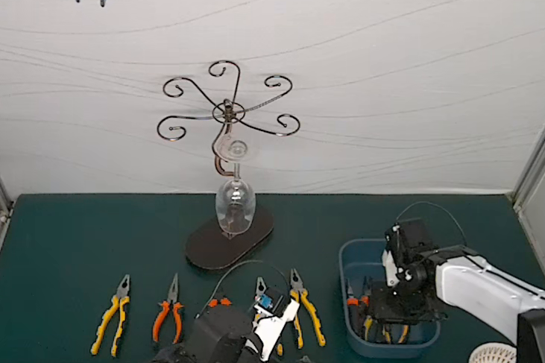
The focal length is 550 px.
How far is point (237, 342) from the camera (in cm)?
63.7
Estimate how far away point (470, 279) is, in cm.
66.8
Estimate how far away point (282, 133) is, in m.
0.886
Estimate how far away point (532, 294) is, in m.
0.592
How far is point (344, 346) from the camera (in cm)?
100.1
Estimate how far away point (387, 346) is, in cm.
99.0
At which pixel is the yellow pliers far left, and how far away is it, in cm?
(120, 302), 104.3 cm
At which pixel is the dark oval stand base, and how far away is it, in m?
(210, 250), 1.120 m
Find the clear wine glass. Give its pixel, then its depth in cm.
(234, 206), 97.7 cm
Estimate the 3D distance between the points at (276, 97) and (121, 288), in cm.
46.7
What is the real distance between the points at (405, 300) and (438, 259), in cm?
13.2
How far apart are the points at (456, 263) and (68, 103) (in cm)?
78.1
